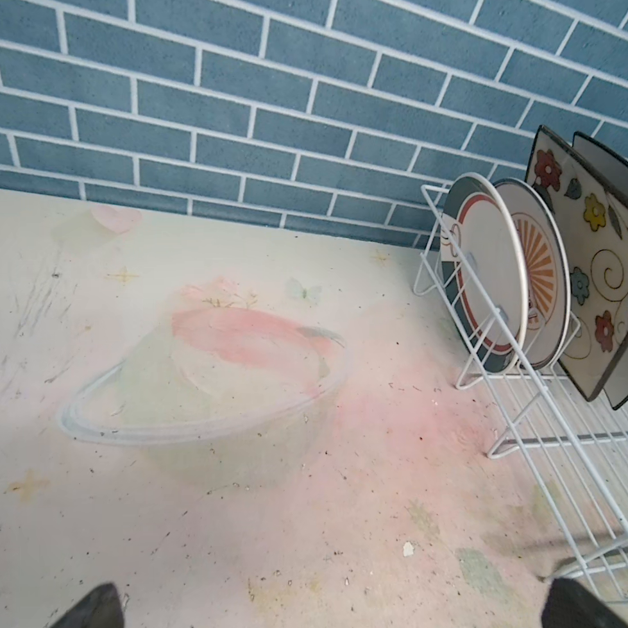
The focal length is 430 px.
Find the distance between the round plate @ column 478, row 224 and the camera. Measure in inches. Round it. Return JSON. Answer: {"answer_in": 17}
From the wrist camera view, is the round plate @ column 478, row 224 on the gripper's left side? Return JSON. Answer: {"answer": false}
